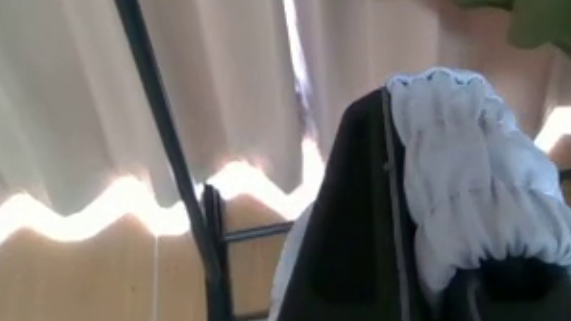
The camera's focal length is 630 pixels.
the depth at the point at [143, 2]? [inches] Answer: Its depth is about 34.0 inches.
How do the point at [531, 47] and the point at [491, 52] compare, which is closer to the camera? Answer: Pretty sure it's the point at [531, 47].
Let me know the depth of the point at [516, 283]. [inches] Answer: About 3.3 inches.
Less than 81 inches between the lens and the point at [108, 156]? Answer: yes
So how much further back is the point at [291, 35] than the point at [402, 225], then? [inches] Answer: Something like 31.8 inches.
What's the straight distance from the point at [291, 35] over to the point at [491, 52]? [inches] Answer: Just about 13.0 inches.
